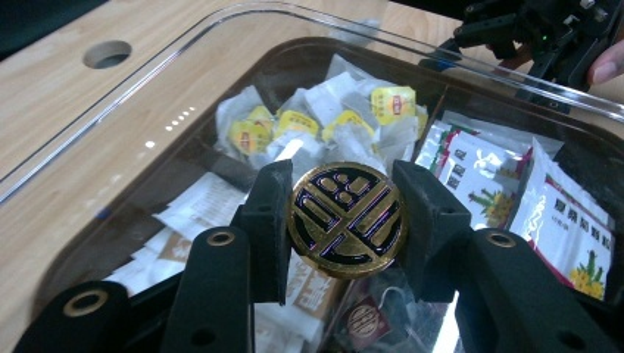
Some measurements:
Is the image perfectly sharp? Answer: No, it is somewhat soft and grainy, with bright reflections on the clear plastic.
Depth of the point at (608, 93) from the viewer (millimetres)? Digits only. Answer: 297
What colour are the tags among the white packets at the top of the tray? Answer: Yellow
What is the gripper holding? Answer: It is holding a round metal disc with a geometric design between its jaws.
